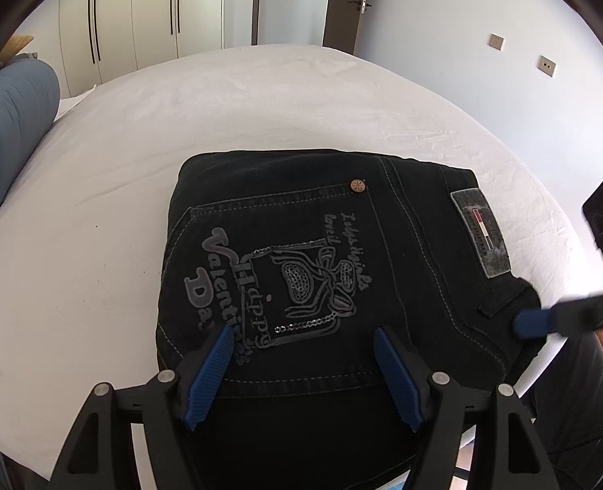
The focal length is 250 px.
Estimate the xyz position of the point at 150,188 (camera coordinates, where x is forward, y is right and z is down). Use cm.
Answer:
(21.9, -15.7, -6.1)

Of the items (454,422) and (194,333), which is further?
(194,333)

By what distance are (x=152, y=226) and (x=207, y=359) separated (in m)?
0.155

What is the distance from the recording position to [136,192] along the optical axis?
0.217m

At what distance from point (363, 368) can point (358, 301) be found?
0.036 m

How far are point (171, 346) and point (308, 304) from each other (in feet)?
0.249

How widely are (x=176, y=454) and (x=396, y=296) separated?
0.422 feet

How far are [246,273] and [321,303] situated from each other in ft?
0.140

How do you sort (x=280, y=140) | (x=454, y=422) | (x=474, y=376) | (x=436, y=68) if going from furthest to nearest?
(x=436, y=68)
(x=280, y=140)
(x=474, y=376)
(x=454, y=422)

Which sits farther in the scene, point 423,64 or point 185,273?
point 423,64

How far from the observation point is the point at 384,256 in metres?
0.144

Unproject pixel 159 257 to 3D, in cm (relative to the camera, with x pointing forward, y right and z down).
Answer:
(17.0, -11.1, 0.8)

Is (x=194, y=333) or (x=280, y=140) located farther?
(x=280, y=140)

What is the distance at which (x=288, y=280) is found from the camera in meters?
0.129

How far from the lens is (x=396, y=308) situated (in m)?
0.128

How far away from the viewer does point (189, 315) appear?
0.116m

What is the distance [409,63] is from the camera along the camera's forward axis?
1.512 meters

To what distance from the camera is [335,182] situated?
16.7 cm

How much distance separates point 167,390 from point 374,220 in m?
0.145

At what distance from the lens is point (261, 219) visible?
14.7 centimetres

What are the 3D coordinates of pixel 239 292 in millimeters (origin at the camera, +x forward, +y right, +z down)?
(124, -32, 24)

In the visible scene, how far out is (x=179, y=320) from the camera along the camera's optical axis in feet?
0.377

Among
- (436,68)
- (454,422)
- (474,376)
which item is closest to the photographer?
(454,422)
